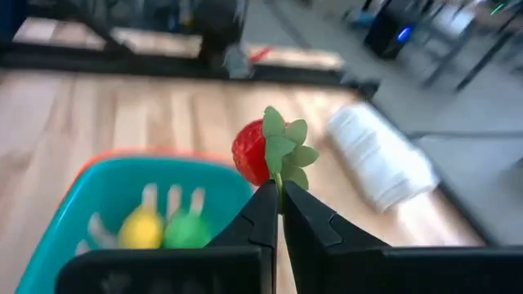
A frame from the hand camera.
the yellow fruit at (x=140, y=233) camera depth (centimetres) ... 26.8
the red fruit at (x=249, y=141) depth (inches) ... 5.1
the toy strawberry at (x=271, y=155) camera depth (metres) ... 0.119
